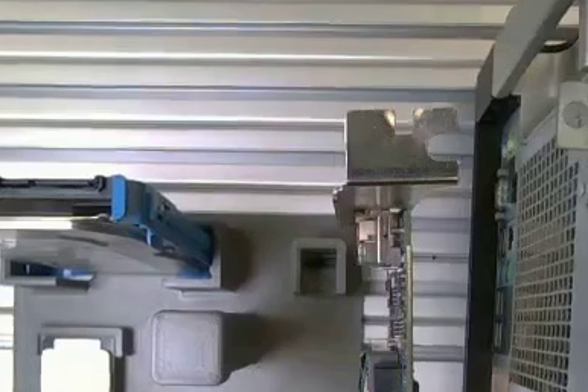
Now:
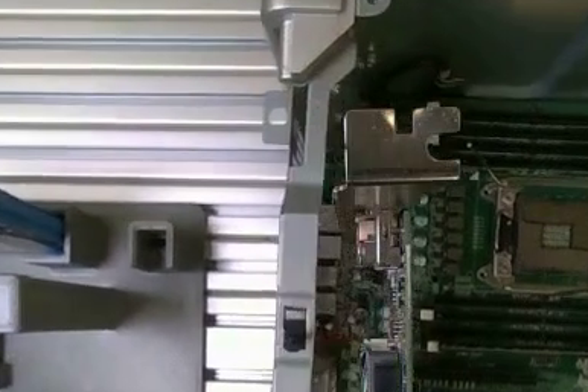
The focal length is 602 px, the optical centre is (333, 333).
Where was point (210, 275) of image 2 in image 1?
[366, 299]
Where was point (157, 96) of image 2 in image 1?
[306, 91]
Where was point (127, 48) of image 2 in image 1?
[269, 34]
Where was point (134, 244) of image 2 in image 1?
[298, 266]
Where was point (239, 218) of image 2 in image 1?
hidden
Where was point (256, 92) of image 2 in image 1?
[417, 86]
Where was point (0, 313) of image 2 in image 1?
[201, 361]
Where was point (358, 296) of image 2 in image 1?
hidden
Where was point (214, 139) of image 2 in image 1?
hidden
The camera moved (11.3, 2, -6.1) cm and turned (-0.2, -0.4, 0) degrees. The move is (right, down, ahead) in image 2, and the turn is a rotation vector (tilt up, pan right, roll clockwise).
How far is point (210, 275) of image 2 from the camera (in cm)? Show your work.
Same point in image 1: (366, 299)
Lens distortion: small
With the camera's turn undone = (366, 299) rotated by (0.2, 0.4, 0) degrees = (370, 297)
Parallax in x = 370 − 210 = 160 px
Pixels from centre = 370 − 333 = 37 px
Depth = (focal length × move right − pixels from centre × move ahead) ÷ parallax = (602 × 11.3 − 37 × (-6.1)) ÷ 160 = (6802.6 − (-225.7)) ÷ 160 = 7028.3 ÷ 160 = 43.9 cm
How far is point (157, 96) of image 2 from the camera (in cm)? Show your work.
Same point in image 1: (306, 91)
Lens distortion: small
With the camera's turn undone = (306, 91) rotated by (0.2, 0.4, 0) degrees = (310, 89)
Parallax in x = 310 − 157 = 153 px
Pixels from centre = 310 − 333 = -23 px
Depth = (focal length × move right − pixels from centre × move ahead) ÷ parallax = (602 × 11.3 − (-23) × (-6.1)) ÷ 153 = (6802.6 − 140.3) ÷ 153 = 6662.3 ÷ 153 = 43.5 cm
